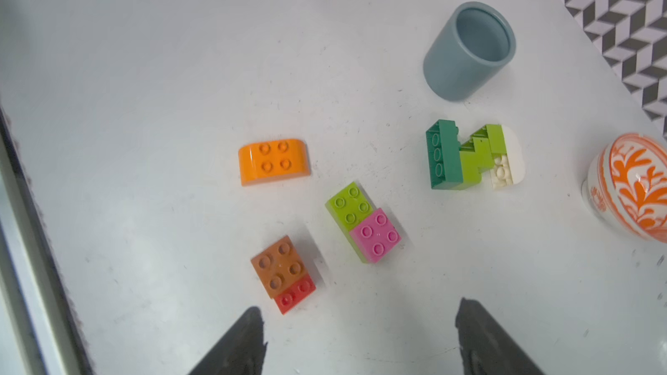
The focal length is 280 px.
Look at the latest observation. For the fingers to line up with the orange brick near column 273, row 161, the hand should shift 6.6 cm left.
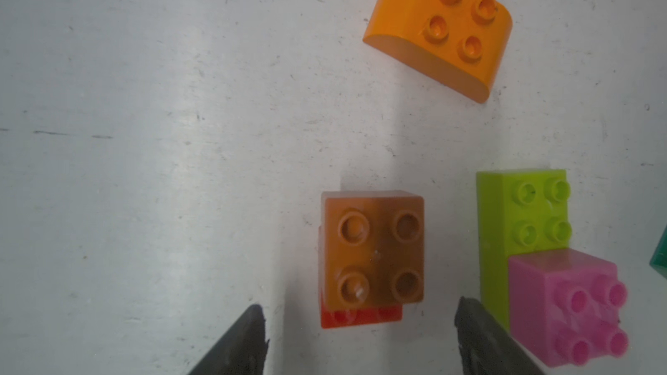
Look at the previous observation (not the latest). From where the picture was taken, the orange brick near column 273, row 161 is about 25.4 cm away.
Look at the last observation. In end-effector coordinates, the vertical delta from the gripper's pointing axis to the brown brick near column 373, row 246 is 2.1 cm up.
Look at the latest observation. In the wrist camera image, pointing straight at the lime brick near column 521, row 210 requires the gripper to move up.
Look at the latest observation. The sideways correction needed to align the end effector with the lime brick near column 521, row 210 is 7.2 cm right.
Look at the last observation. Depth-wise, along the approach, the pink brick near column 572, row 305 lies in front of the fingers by 0.7 cm.
